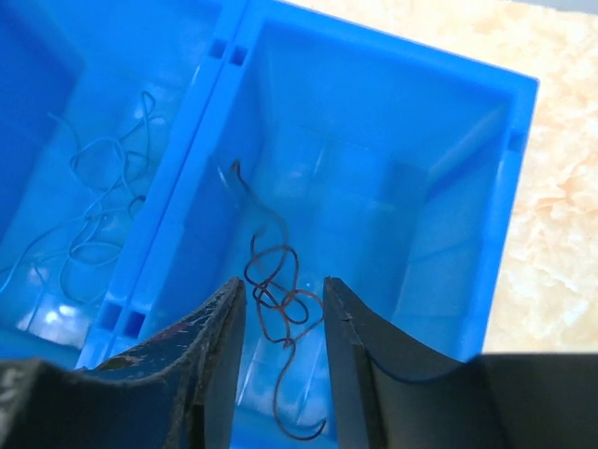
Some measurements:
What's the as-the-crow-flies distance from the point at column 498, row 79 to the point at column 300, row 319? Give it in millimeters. 186
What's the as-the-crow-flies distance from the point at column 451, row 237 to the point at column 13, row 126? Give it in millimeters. 282
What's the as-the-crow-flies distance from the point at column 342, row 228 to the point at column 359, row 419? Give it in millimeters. 220
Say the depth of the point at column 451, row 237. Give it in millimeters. 222
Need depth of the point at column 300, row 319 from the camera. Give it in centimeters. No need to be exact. 28
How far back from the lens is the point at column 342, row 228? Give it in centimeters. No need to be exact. 29
